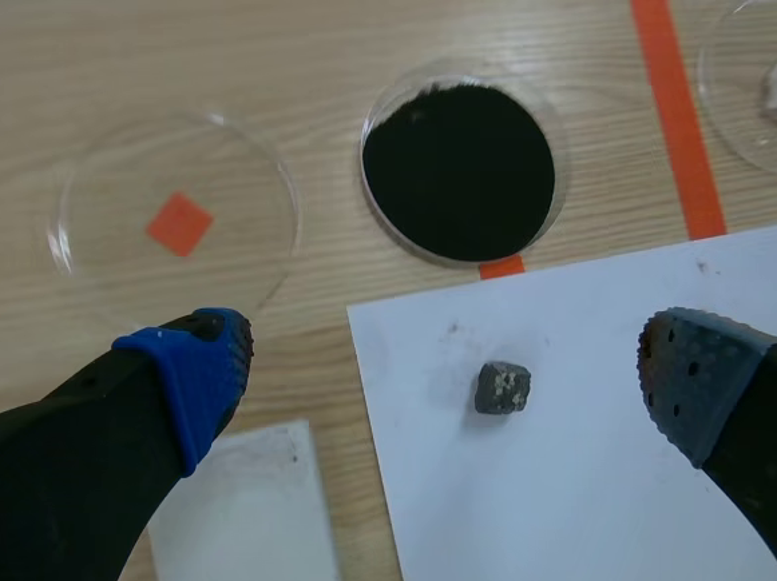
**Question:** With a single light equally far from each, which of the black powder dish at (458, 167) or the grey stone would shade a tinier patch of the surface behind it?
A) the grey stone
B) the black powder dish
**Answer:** A

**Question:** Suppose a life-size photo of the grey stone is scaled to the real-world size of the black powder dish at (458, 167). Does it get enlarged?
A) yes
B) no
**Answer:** A

